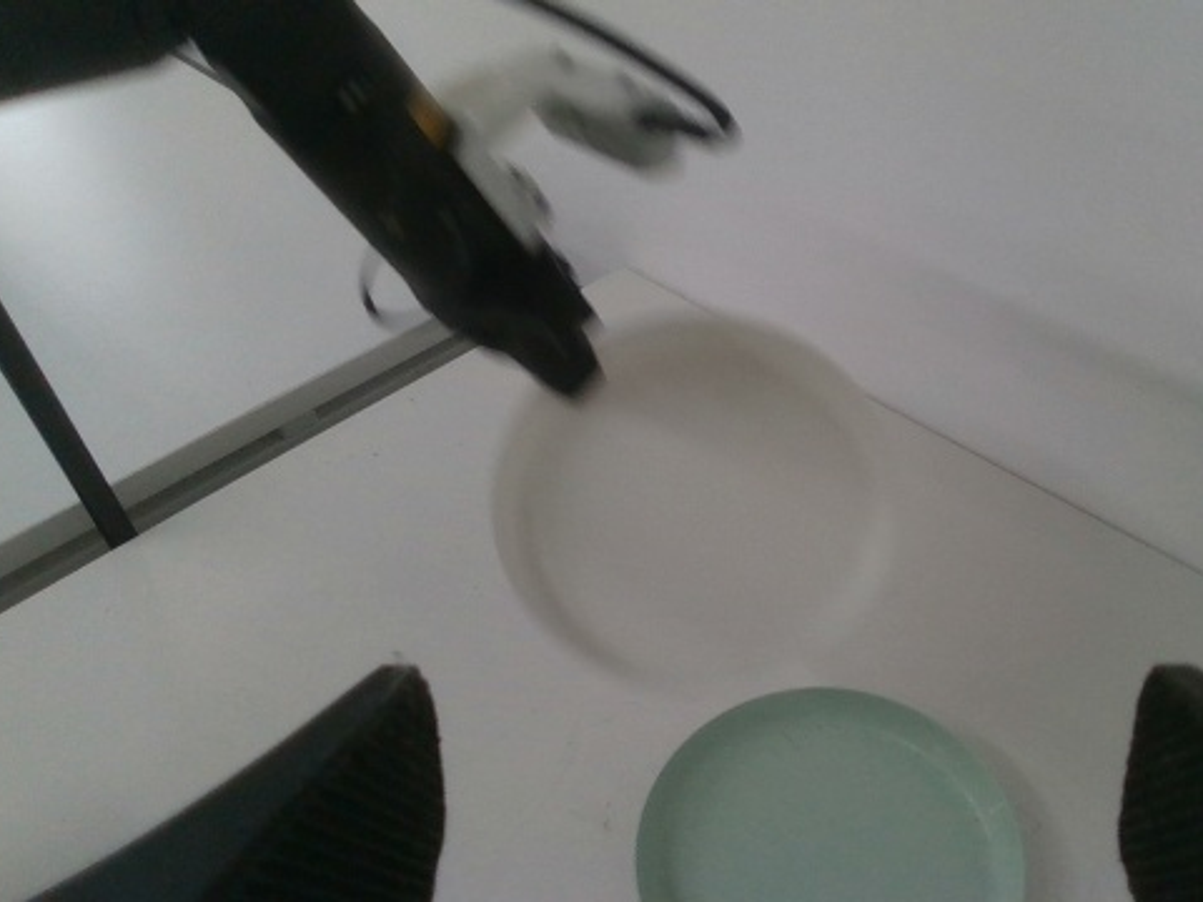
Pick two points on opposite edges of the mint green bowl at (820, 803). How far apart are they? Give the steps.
Real size: about 17.6 cm
Opposite edges: (650, 795), (1003, 795)
Size in the image = 1003 - 650 = 353 px
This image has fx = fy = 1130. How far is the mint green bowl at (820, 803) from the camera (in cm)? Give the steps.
Distance from the camera = focal length * real size / size in the image = 1130 * 17.6 / 353 = 56.3 cm
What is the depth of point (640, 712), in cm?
61.9
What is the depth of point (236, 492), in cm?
75.8
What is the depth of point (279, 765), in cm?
9.3
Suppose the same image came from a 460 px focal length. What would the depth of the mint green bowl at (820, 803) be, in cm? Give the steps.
Distance from the camera = focal length * real size / size in the image = 460 * 17.6 / 353 = 22.9 cm
